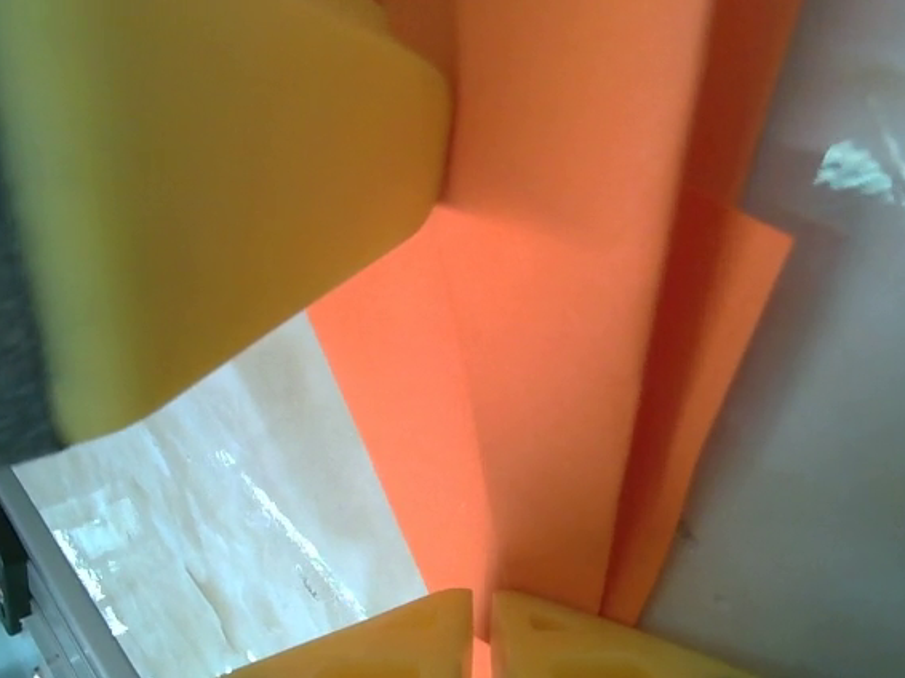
How far to the side of the end effector does the blurred yellow block @ <215, 183> lie? -> left by 0.7 inches
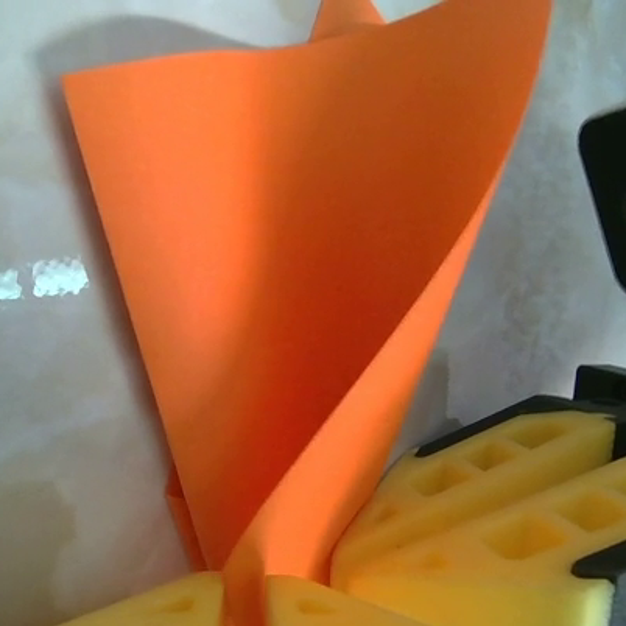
How far to the side of the end effector does the paper @ <284, 281> lie? -> right by 0.2 inches
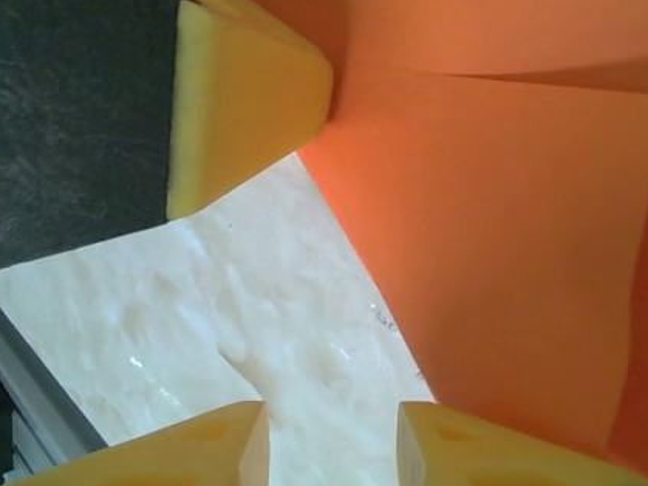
How far to the side of the end effector does the paper @ <501, 54> lie? -> right by 1.1 inches
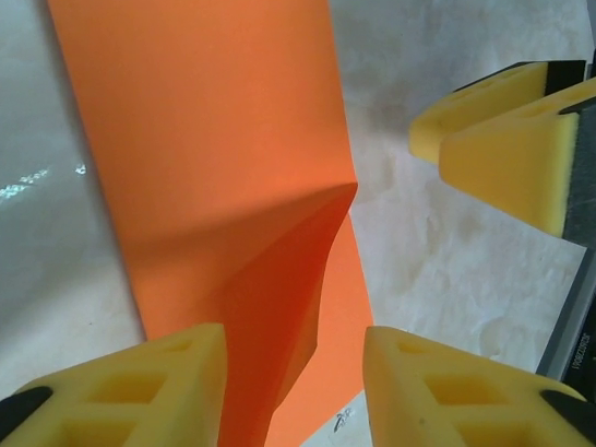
How far to the side of the end effector does the paper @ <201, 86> lie? -> left by 1.2 inches
